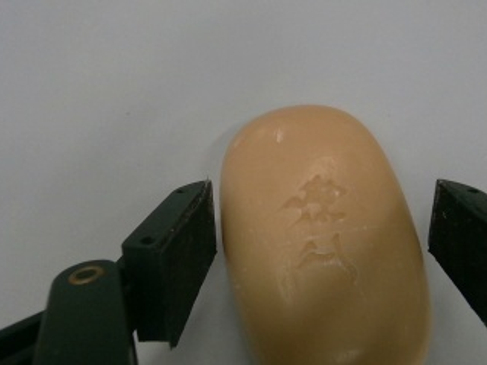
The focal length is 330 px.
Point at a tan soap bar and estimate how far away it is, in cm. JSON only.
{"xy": [323, 251], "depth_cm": 7.6}
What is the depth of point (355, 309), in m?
0.073
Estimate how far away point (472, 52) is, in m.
0.145
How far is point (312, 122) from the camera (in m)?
0.090
